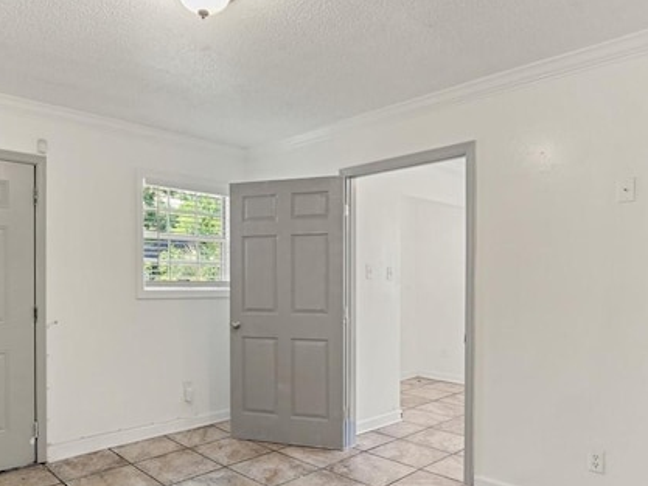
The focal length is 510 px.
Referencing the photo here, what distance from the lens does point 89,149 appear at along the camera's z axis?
360 cm

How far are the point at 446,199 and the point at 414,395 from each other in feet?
8.07

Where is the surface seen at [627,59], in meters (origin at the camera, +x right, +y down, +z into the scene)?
(1.48, -0.90, 2.77)

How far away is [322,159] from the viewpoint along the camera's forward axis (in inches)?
163

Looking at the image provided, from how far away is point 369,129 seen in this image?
382 centimetres

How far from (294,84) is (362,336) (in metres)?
2.07

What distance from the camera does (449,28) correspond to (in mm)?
2571

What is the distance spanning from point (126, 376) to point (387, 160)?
254 centimetres

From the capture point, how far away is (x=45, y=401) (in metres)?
3.26

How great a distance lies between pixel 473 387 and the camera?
3168 mm

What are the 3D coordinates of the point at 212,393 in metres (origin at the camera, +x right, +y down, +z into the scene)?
(-1.00, 1.34, 4.33)

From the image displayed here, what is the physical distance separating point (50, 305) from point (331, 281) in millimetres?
2025

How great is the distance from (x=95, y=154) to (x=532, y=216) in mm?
2969

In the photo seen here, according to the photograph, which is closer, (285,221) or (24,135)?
(24,135)

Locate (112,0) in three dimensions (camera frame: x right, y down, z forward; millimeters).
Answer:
(-907, -1032, 2139)

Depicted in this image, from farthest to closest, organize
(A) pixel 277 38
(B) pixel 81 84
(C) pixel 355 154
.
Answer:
(C) pixel 355 154, (B) pixel 81 84, (A) pixel 277 38

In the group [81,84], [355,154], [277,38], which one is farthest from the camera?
[355,154]

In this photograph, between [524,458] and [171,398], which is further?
[171,398]

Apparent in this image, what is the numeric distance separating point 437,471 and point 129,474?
2.04 meters

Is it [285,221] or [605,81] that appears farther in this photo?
[285,221]

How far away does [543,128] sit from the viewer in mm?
3016

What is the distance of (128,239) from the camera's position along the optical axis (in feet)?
12.4

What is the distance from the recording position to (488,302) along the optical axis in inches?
124
